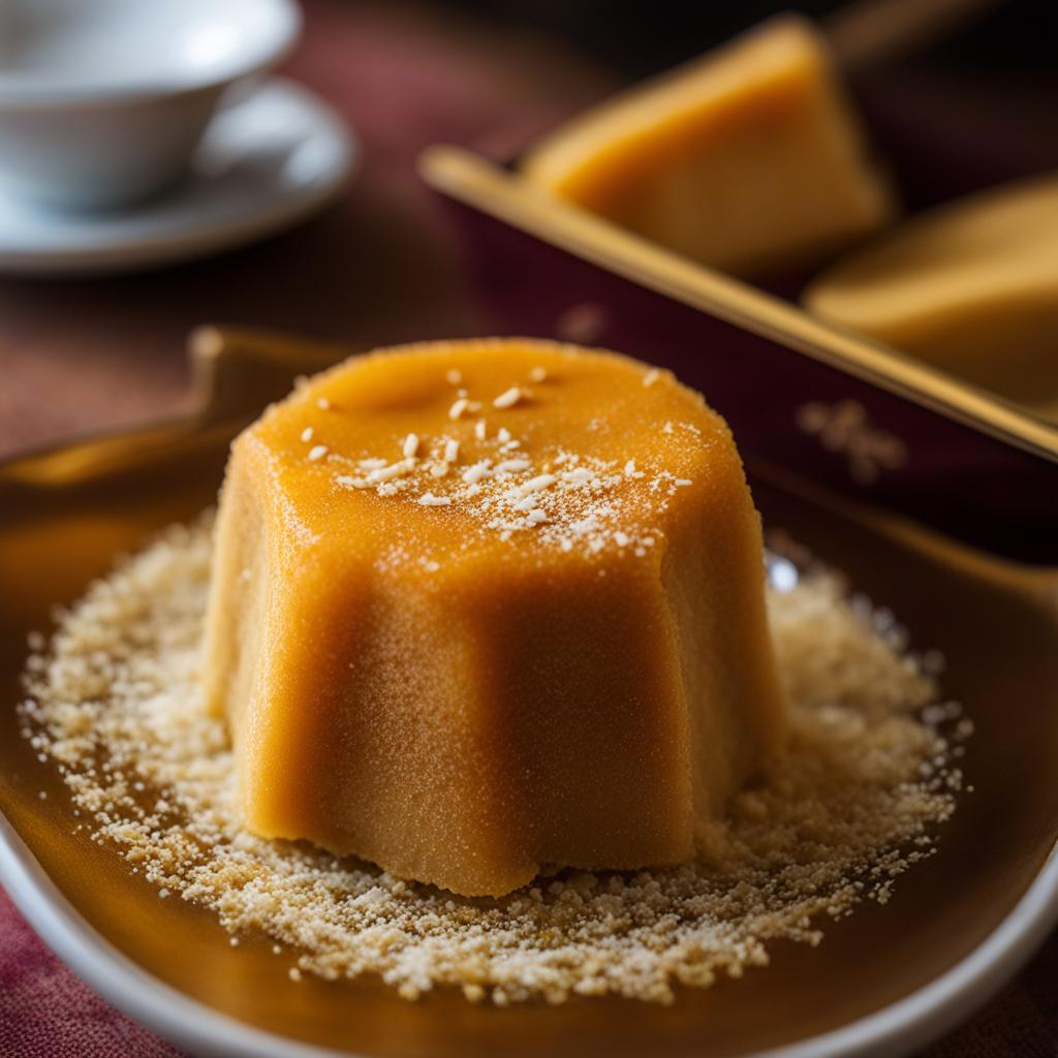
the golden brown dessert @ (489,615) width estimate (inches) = 2.4
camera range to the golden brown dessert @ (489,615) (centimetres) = 24.8
